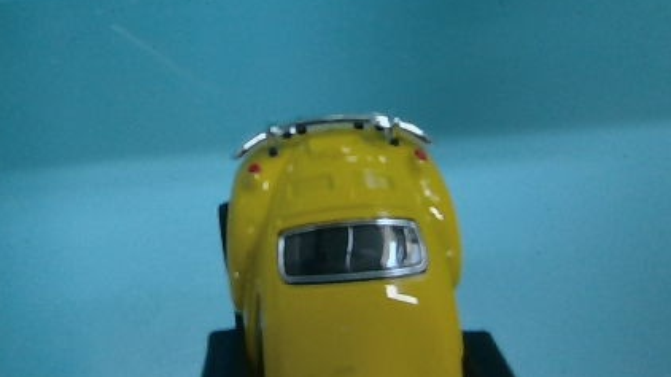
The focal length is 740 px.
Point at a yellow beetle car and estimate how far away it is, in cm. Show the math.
Position in the image: (344, 245)
Edge pixels: (233, 303), (453, 301)
Apparent span = √((453 - 233)² + (303 - 301)²) = 220 px
Real span ≈ 4.2 cm
Depth = focal length × real span / apparent span = 740 × 4.2 / 220 = 14.1 cm
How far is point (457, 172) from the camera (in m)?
0.242
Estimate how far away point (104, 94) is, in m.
0.253
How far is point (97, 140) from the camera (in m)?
0.256
